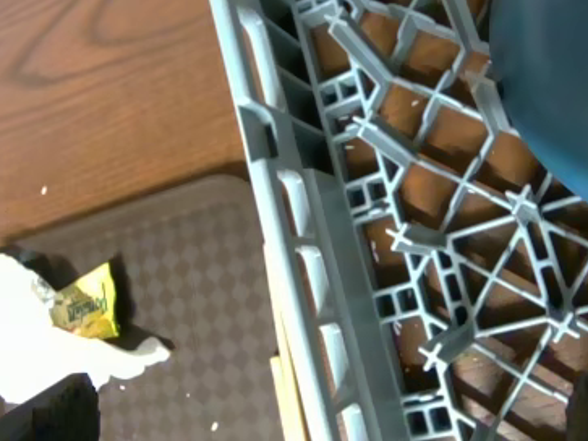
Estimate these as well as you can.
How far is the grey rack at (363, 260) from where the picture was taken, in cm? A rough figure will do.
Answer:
31 centimetres
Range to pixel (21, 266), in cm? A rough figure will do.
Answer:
43 centimetres
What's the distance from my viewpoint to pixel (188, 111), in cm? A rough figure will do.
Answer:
40 centimetres
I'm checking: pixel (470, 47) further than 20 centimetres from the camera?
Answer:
yes
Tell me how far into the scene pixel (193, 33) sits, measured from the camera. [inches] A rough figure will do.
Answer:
16 inches
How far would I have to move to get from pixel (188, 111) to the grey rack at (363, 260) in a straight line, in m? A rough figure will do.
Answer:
0.18 metres
